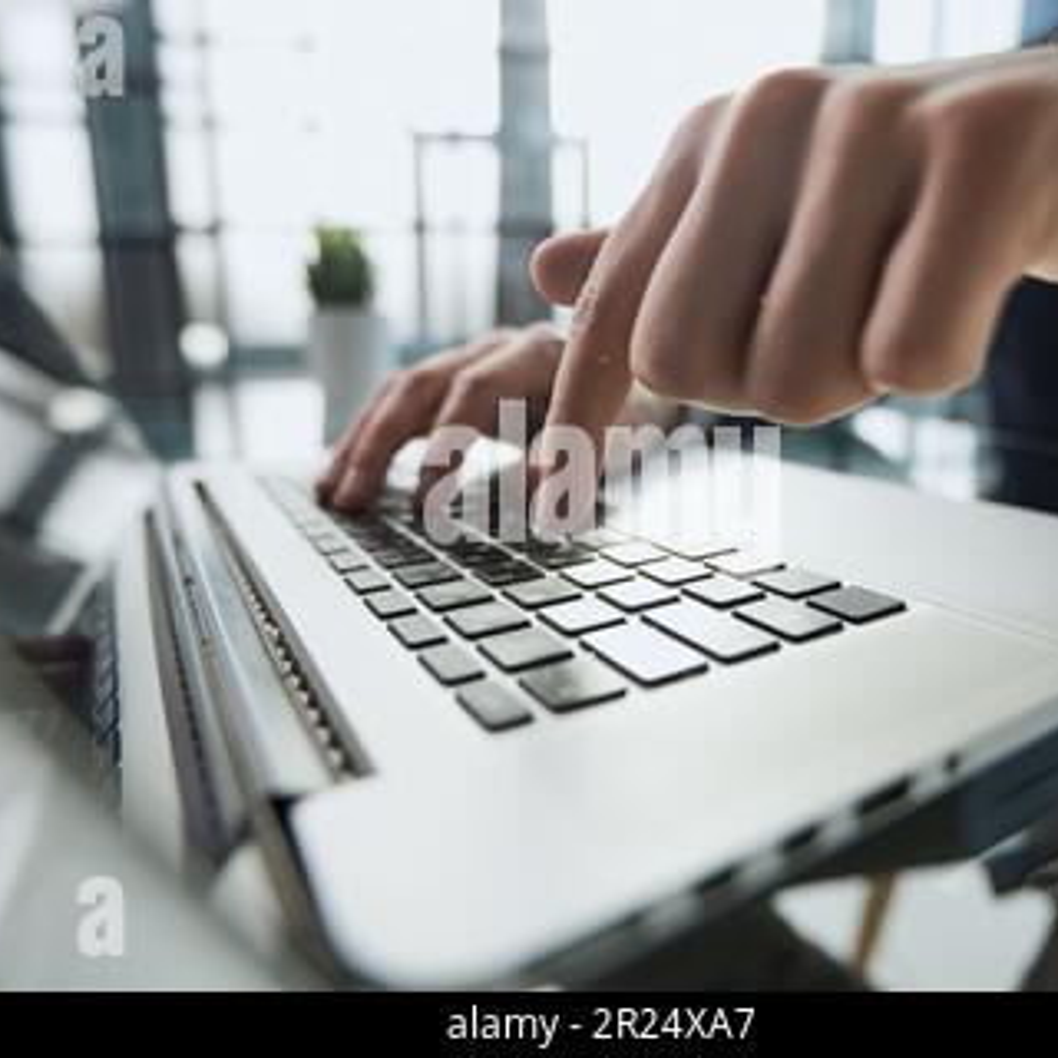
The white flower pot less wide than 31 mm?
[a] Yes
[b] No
[b] No

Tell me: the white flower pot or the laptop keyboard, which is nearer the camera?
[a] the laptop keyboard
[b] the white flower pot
[a] the laptop keyboard

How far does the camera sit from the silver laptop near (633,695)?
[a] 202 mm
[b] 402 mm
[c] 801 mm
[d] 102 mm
[a] 202 mm

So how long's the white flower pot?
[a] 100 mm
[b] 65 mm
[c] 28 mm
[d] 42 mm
[a] 100 mm

